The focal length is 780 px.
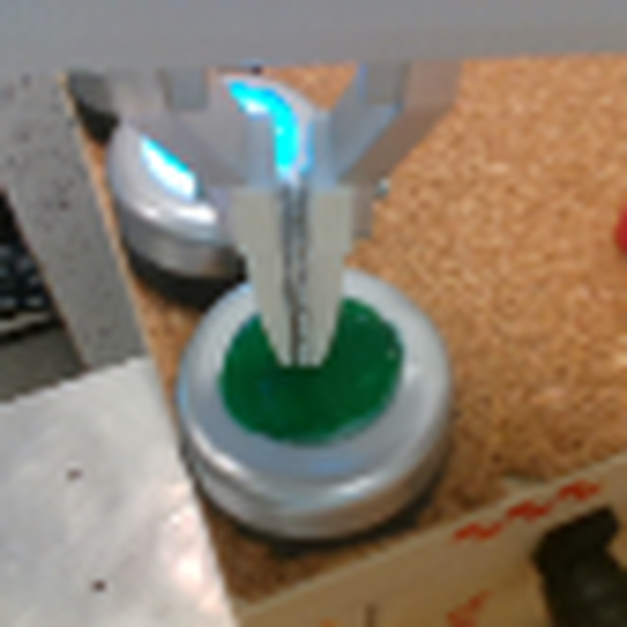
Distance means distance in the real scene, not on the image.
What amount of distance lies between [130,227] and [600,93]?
178 millimetres

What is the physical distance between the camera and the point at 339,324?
188 millimetres

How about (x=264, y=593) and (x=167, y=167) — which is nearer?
(x=264, y=593)

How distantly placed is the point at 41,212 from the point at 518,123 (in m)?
1.012

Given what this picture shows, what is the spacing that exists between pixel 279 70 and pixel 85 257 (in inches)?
40.80

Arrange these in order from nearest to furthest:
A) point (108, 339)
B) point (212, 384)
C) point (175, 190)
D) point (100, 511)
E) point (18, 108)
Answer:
point (212, 384) < point (175, 190) < point (100, 511) < point (18, 108) < point (108, 339)

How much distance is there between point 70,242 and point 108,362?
333mm

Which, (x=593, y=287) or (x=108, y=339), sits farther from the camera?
(x=108, y=339)

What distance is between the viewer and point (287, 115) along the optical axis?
0.745 ft

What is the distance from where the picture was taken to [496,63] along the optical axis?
0.301 metres

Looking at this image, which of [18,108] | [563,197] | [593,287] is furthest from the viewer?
[18,108]

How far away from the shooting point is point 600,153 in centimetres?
27.3

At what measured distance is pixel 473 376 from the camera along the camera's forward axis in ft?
0.733

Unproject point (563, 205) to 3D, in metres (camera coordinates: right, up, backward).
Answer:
(0.080, 0.036, -0.260)

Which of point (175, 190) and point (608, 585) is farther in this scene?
point (608, 585)

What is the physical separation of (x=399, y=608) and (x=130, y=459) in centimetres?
48.1

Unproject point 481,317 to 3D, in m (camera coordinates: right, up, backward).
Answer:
(0.048, -0.001, -0.235)

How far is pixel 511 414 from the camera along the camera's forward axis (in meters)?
0.216

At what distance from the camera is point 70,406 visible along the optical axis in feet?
2.374

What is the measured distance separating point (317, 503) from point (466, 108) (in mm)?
173

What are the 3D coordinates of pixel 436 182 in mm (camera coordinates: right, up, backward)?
(39, 45, -267)

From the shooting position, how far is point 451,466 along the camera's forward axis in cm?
20.8

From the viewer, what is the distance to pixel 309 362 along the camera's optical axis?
0.175 meters
